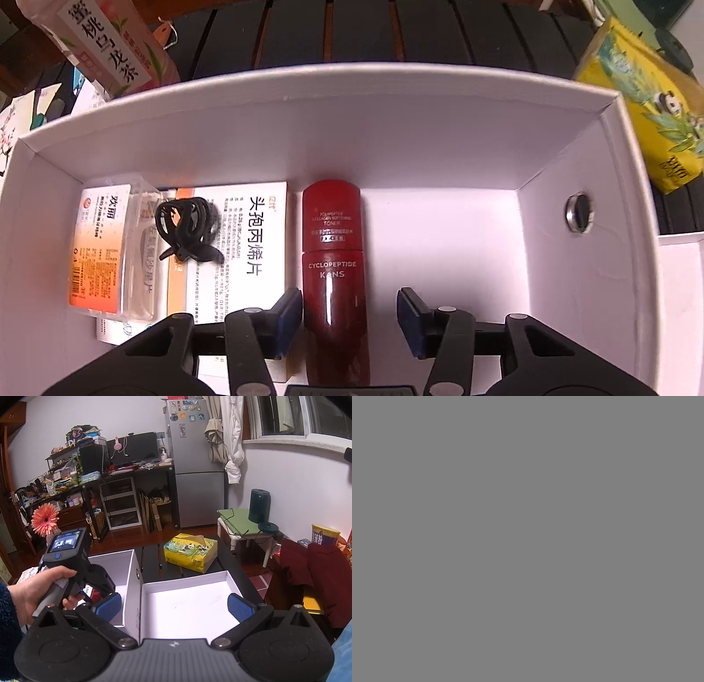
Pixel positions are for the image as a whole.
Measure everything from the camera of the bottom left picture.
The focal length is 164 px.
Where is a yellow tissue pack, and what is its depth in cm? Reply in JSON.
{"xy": [191, 553], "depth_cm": 44.6}
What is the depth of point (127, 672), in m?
0.040
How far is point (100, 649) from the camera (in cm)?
4.8
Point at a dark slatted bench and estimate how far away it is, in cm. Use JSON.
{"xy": [152, 558], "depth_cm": 54.7}
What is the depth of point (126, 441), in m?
1.526
